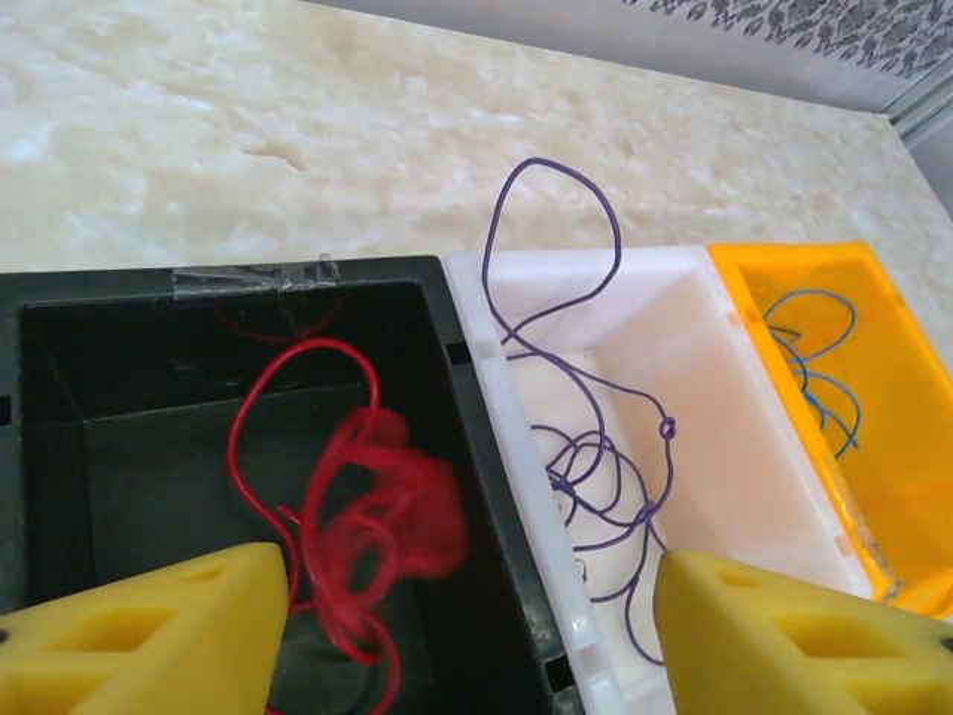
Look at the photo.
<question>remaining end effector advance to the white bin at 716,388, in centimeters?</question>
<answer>13.6 cm</answer>
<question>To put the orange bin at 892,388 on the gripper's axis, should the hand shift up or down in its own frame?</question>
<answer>down</answer>
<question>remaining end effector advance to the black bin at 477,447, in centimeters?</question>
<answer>6.8 cm</answer>
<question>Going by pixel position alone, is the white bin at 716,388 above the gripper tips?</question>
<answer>yes</answer>
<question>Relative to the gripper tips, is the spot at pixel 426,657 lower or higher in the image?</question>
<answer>lower</answer>
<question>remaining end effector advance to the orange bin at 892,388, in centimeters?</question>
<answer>18.3 cm</answer>
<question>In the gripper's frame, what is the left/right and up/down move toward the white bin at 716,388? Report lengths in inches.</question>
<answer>3.8 in right / 1.5 in down</answer>
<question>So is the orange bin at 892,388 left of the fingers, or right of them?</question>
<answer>right</answer>
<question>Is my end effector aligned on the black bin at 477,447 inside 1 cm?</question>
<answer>no</answer>
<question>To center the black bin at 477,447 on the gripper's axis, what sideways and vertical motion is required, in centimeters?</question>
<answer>0.2 cm right / 2.1 cm down</answer>
